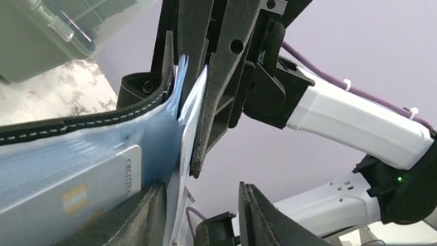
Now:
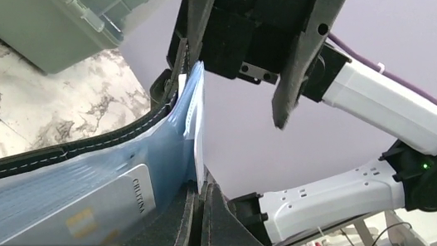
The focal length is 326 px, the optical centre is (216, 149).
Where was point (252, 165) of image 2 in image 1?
[229, 180]
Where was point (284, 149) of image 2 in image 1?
[261, 164]
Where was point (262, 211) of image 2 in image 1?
[235, 234]
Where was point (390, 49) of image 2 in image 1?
[368, 69]
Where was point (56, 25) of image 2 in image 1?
[20, 32]
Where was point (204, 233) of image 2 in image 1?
on the gripper
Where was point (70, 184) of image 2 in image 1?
moved
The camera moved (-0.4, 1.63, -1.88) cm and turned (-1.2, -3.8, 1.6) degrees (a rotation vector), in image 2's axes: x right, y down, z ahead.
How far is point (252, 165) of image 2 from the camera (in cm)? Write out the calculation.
Same point in image 1: (229, 180)
Lens distortion: small
With the camera's turn undone = (229, 180) rotated by (1.2, 3.8, -1.6) degrees = (251, 173)
Parallax in y = 173 − 165 = 8 px, too small to triangulate
Depth by eye ≈ 80.6 cm
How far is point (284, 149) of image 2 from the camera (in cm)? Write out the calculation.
Same point in image 1: (261, 164)
Lens distortion: small
With the camera's turn undone = (261, 164) rotated by (1.2, 3.8, -1.6) degrees = (284, 156)
Parallax in y = 156 − 149 = 7 px, too small to triangulate
Depth by eye ≈ 78.3 cm
